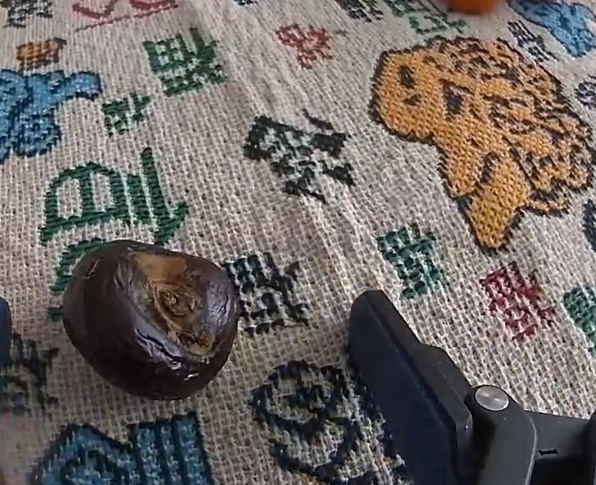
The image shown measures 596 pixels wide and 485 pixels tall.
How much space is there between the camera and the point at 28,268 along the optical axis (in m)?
0.12

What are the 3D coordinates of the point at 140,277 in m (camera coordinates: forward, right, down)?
(0.099, -0.033, 0.008)

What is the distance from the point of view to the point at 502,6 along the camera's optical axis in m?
0.21

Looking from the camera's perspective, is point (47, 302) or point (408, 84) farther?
point (408, 84)

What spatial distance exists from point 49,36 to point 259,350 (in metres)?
0.16

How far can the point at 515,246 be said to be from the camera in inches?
5.54

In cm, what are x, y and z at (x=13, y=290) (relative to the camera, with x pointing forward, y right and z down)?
(12.2, -8.0, 1.6)

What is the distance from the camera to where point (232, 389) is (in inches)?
4.54

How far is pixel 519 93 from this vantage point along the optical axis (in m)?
0.18

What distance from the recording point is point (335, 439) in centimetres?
11.1

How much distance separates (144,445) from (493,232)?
0.373ft

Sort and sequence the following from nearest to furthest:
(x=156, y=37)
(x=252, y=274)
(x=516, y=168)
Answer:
(x=252, y=274)
(x=516, y=168)
(x=156, y=37)

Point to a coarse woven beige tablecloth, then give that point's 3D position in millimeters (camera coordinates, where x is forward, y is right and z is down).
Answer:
(261, 86), at (165, -12, -55)

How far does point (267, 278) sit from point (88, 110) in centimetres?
9.1

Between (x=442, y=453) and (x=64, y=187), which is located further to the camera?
(x=64, y=187)

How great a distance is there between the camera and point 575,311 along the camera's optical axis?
0.428 ft

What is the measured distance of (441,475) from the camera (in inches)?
3.00

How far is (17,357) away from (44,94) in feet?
0.34
